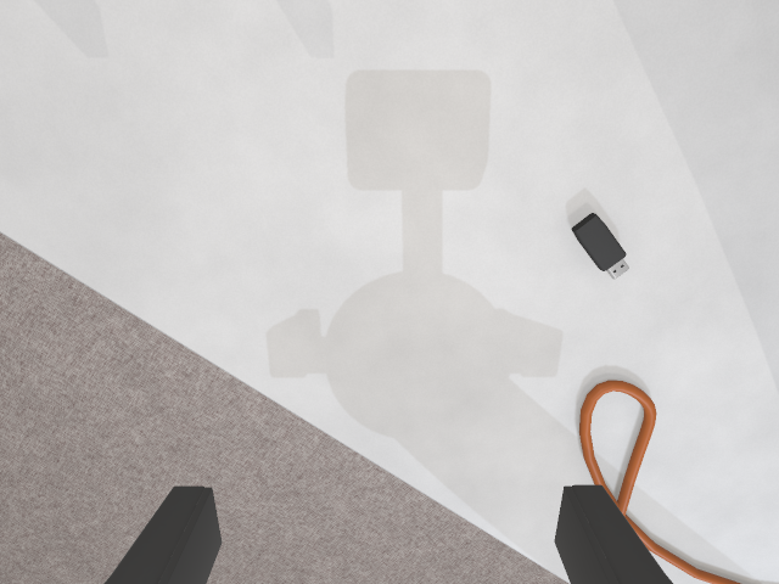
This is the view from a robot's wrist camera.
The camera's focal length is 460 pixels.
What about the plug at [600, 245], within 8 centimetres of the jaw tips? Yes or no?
No
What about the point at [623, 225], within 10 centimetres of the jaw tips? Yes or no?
No
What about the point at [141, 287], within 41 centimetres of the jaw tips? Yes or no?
Yes
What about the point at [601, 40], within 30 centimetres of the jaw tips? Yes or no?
Yes
